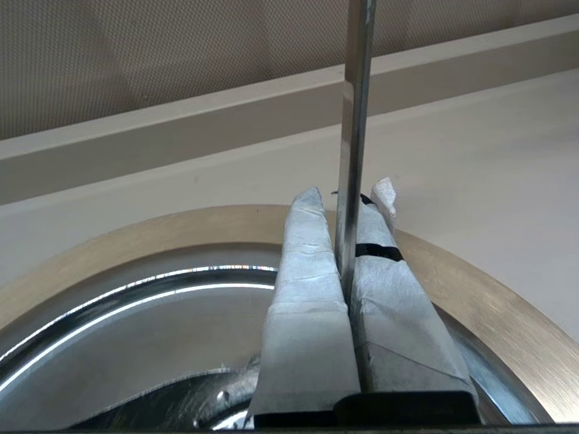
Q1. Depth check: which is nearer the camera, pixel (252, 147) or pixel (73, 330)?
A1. Pixel (73, 330)

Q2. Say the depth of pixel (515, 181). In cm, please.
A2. 19.0 centimetres

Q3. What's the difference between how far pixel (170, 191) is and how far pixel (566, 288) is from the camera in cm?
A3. 4.6 centimetres

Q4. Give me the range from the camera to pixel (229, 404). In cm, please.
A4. 13.2 centimetres

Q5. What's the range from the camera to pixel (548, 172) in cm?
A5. 19.2 centimetres

